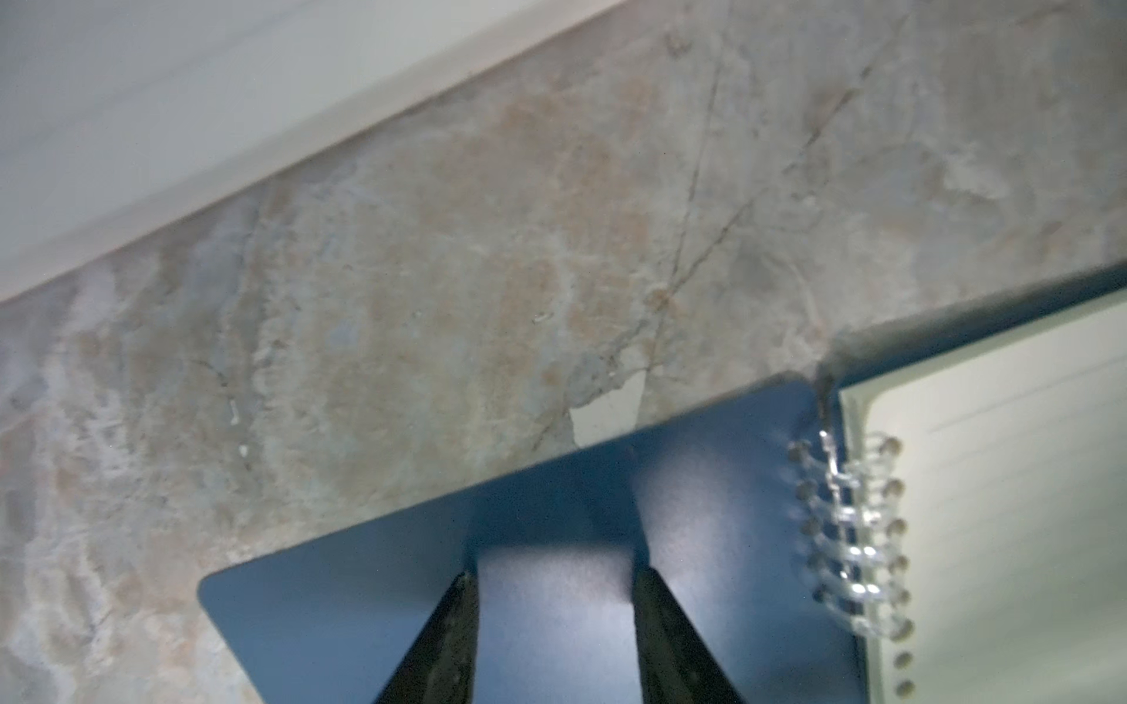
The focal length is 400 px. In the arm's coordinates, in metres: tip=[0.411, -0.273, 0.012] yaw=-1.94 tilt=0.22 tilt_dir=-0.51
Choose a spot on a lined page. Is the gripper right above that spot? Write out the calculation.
Lined page: pixel (1007, 414)
Spot straight below the gripper: (556, 571)
Error right in the image ≈ 0.103 m
Error up in the image ≈ 0.039 m
Image right, in the arm's axes = (cos(yaw), sin(yaw)) = (cos(-1.94), sin(-1.94)) = (-0.361, -0.933)
Image up, in the arm's axes = (-sin(yaw), cos(yaw)) = (0.933, -0.361)
Move = error right × image right + error up × image up = 0.103 × (-0.361, -0.933) + 0.039 × (0.933, -0.361) = (-0.001, -0.110) m
New position = tip + move = (0.411, -0.273) + (-0.001, -0.110) = (0.410, -0.383) m
Distance to move = √((-0.001)² + (-0.110)²) = 0.110 m
Lined up (within 0.02 m)? 0.110 ≥ 0.02, so no
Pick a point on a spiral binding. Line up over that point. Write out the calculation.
Spiral binding: pixel (851, 494)
Spot straight below the gripper: (556, 571)
Error right in the image ≈ 0.071 m
Error up in the image ≈ 0.019 m
Image right, in the arm's axes = (cos(yaw), sin(yaw)) = (cos(-1.94), sin(-1.94)) = (-0.361, -0.933)
Image up, in the arm's axes = (-sin(yaw), cos(yaw)) = (0.933, -0.361)
Move = error right × image right + error up × image up = 0.071 × (-0.361, -0.933) + 0.019 × (0.933, -0.361) = (-0.008, -0.073) m
New position = tip + move = (0.411, -0.273) + (-0.008, -0.073) = (0.403, -0.346) m
Distance to move = √((-0.008)² + (-0.073)²) = 0.073 m
Lined up to begin with (within 0.02 m)? 0.073 ≥ 0.02, so no
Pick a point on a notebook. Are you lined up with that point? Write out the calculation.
Notebook: pixel (878, 534)
Spot straight below the gripper: (556, 571)
Error right in the image ≈ 0.081 m
Error up in the image ≈ 0.008 m
Image right, in the arm's axes = (cos(yaw), sin(yaw)) = (cos(-1.94), sin(-1.94)) = (-0.361, -0.933)
Image up, in the arm's axes = (-sin(yaw), cos(yaw)) = (0.933, -0.361)
Move = error right × image right + error up × image up = 0.081 × (-0.361, -0.933) + 0.008 × (0.933, -0.361) = (-0.022, -0.078) m
New position = tip + move = (0.411, -0.273) + (-0.022, -0.078) = (0.389, -0.351) m
Distance to move = √((-0.022)² + (-0.078)²) = 0.081 m
Lined up (within 0.02 m)? 0.081 ≥ 0.02, so no
